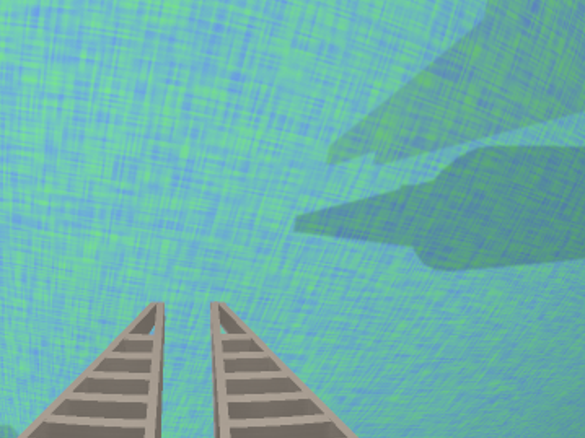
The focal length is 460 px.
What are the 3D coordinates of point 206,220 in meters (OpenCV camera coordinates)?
(-0.030, 0.001, 0.158)

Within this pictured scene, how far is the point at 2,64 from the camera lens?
0.369ft

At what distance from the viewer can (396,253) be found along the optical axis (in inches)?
7.30

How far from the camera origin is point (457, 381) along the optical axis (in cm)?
25.2

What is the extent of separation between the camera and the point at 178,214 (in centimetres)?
15.4

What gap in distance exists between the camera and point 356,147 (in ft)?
0.511

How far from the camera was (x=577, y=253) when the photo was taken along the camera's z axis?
0.715ft

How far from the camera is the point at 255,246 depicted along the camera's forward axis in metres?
0.168

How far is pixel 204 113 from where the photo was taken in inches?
5.41

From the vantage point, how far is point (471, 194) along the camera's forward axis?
0.586ft
